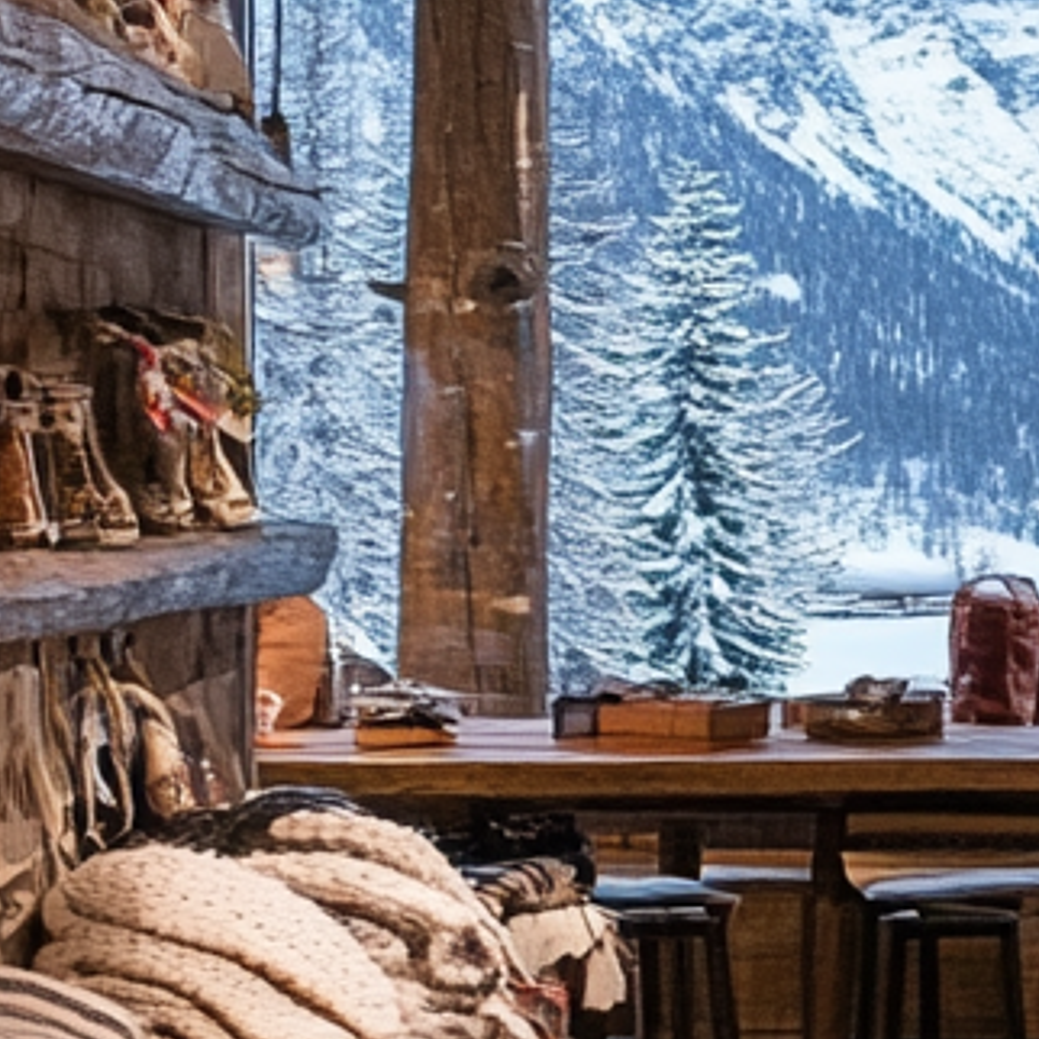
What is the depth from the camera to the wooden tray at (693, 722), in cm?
718.8
